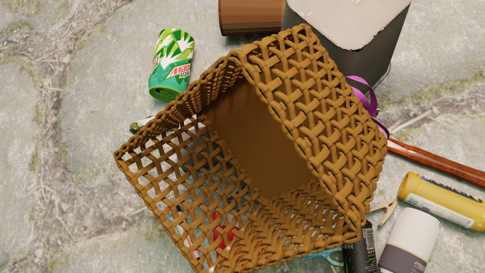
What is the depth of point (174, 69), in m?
0.722
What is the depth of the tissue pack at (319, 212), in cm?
59.1
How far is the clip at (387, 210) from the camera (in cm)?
61.7
